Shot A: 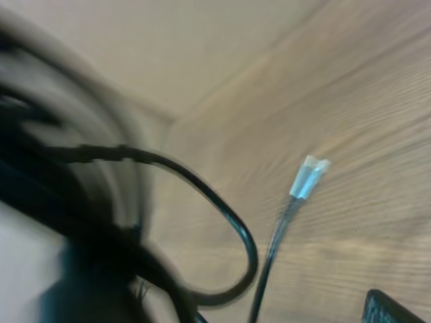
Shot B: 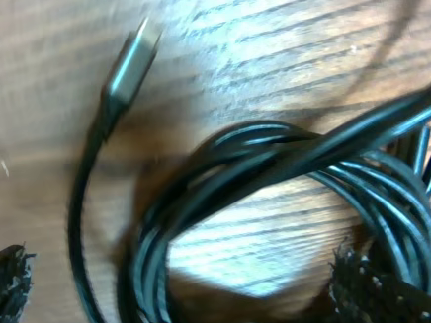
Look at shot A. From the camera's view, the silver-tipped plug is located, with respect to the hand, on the right.
